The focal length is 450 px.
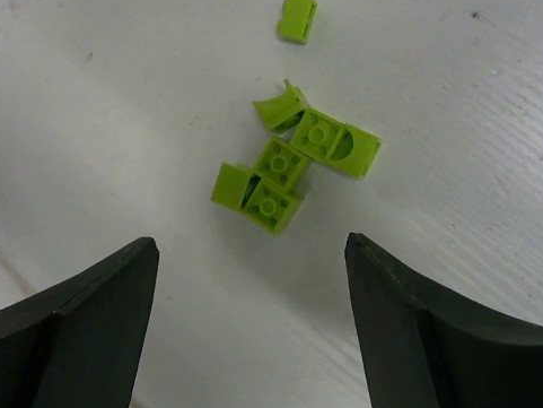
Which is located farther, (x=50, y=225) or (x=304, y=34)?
(x=50, y=225)

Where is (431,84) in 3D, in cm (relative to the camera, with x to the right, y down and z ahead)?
(5.7, -4.3, 15.8)

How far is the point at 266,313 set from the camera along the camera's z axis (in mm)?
185

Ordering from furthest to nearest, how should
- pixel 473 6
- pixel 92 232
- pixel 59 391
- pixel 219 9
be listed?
pixel 92 232
pixel 219 9
pixel 473 6
pixel 59 391

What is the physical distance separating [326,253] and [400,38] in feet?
0.277

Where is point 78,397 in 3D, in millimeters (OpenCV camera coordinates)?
(-39, 39, 89)

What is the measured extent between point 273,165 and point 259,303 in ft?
0.193

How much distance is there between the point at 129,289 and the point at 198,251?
0.236 feet

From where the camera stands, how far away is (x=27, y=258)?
0.224 metres

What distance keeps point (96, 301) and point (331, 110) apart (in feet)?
0.363

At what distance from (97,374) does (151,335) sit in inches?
4.24

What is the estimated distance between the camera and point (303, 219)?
17.7cm

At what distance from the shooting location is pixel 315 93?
6.75 inches

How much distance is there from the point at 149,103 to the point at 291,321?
4.40 inches

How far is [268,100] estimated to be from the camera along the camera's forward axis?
0.560 feet

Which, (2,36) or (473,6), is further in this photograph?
(2,36)

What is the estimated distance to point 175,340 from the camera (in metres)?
0.200

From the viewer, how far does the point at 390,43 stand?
0.161 meters

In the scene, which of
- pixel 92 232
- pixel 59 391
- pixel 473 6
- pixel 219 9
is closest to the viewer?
pixel 59 391

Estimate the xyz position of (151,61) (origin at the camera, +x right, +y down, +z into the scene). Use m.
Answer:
(-0.053, -0.063, 0.193)

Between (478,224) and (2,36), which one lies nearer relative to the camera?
(478,224)

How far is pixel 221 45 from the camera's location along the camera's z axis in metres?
0.182

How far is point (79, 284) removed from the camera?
10.1 cm
